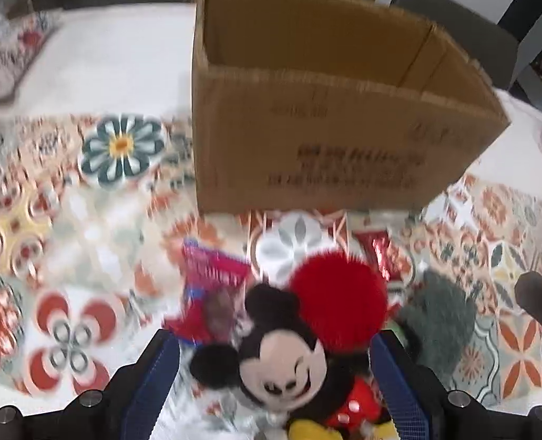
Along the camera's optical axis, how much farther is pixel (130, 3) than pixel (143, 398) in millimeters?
382 mm
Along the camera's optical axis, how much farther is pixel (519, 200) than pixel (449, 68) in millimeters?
128 mm
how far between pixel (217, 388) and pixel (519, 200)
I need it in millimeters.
479 mm
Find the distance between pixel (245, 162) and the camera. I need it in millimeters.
219 mm
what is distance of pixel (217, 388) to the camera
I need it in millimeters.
212 mm
